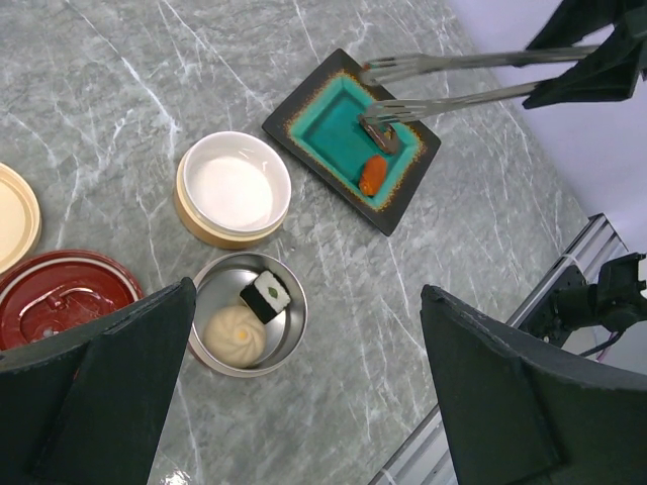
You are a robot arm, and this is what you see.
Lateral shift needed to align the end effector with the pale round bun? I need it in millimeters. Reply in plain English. The TCP must translate sideways to align with the pale round bun, by 74 mm left.
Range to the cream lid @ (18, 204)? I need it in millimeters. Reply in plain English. From where the picture was taken, the cream lid @ (18, 204) is about 342 mm away.
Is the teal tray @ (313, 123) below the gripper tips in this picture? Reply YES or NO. NO.
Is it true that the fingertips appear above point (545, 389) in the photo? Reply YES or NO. YES.
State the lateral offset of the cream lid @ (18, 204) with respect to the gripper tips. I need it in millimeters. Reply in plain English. The arm's lateral step to align the jaws with the cream lid @ (18, 204) is 262 mm left.
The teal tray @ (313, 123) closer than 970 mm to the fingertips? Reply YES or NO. YES.
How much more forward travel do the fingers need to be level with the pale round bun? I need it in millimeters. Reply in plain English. Depth-wise, along the approach, the pale round bun lies in front of the fingers by 83 mm.
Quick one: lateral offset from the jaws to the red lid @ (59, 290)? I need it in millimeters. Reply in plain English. The left-right offset of the red lid @ (59, 290) with respect to the end effector is 223 mm left.
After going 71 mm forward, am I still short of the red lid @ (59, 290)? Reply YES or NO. YES.
